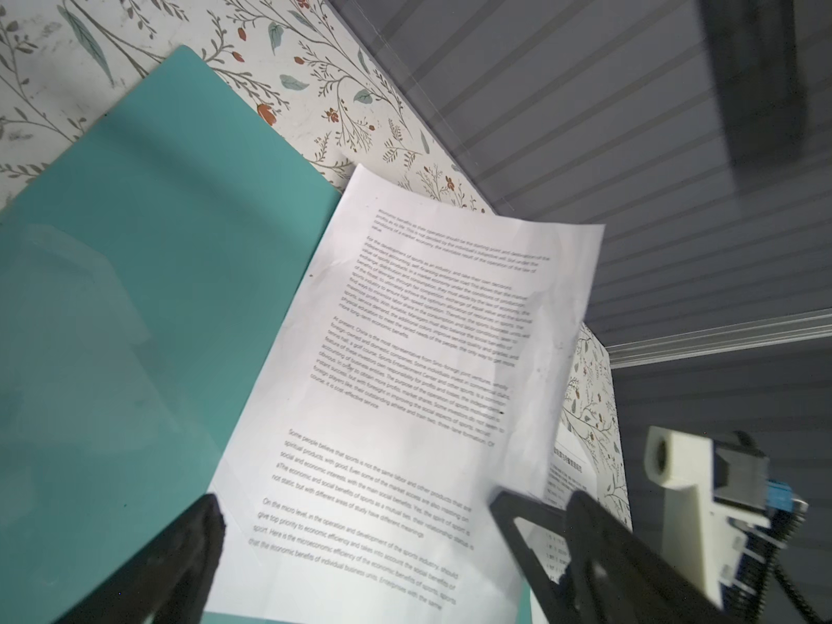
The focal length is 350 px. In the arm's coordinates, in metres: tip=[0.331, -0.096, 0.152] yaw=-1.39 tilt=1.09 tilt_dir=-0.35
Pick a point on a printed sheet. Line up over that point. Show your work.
Printed sheet: pixel (411, 377)
Going straight down, the gripper lands at: (205, 497)
Error right in the image: about 0.118 m
Error up in the image: about 0.072 m
Image right, in the arm's axes = (cos(yaw), sin(yaw)) = (cos(-1.39), sin(-1.39)) = (0.180, -0.984)
Image up, in the arm's axes = (-sin(yaw), cos(yaw)) = (0.984, 0.180)
Move = error right * image right + error up * image up = 0.118 * (0.180, -0.984) + 0.072 * (0.984, 0.180) = (0.092, -0.103) m
Goal = tip + move = (0.331, -0.096) + (0.092, -0.103) = (0.423, -0.199) m
Length of the move = sqrt(0.092^2 + (-0.103)^2) = 0.138 m
Lined up before the move (within 0.02 m)? 0.138 >= 0.02, so no
